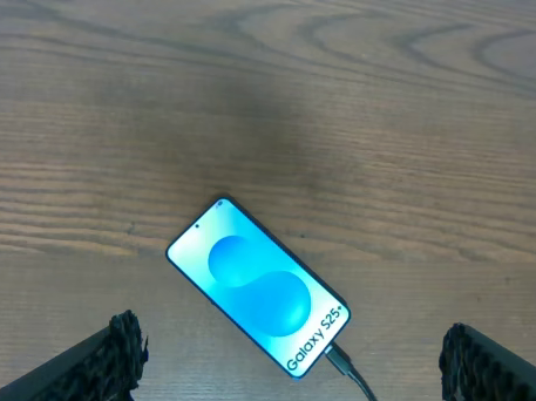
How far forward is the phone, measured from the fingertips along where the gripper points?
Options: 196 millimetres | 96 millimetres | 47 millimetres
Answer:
196 millimetres
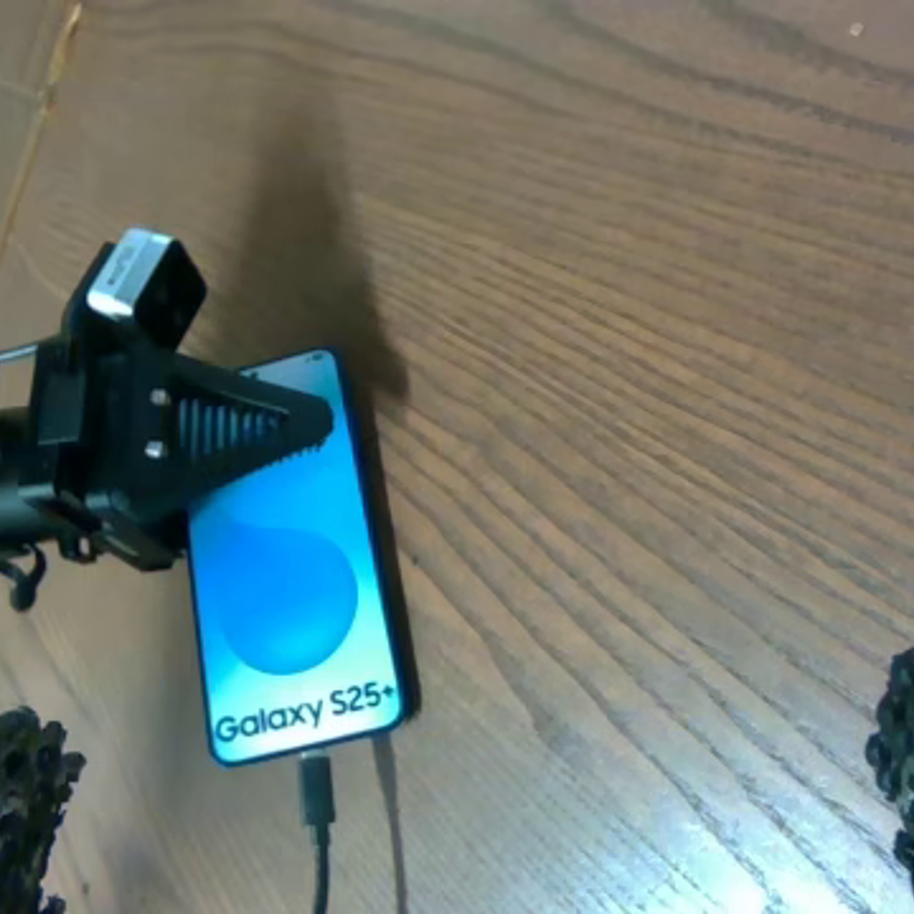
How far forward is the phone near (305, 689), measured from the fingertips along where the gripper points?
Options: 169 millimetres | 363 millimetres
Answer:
169 millimetres
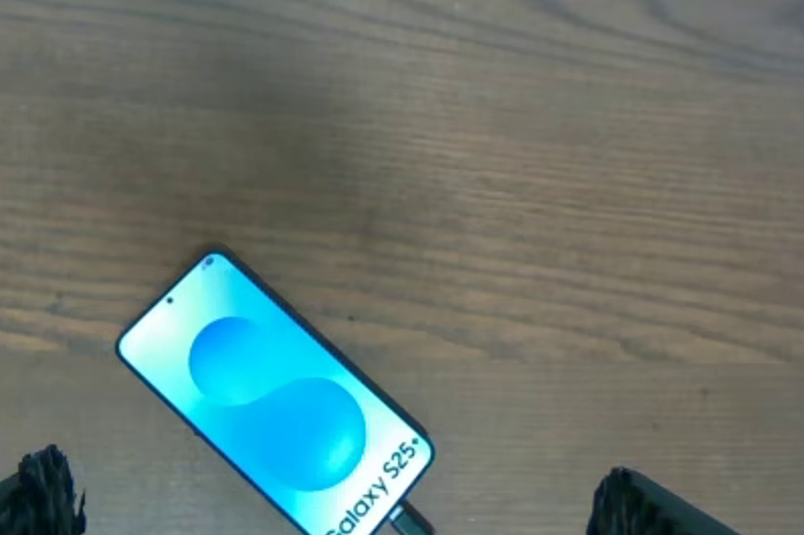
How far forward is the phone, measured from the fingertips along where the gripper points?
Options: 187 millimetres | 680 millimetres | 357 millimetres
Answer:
187 millimetres
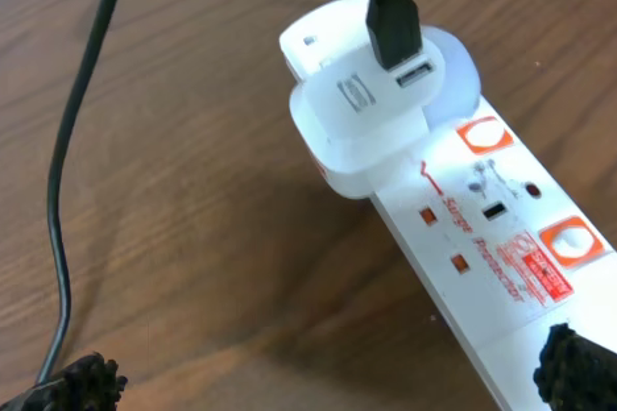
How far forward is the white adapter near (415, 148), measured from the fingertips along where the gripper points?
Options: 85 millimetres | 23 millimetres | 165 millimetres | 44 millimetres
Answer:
85 millimetres
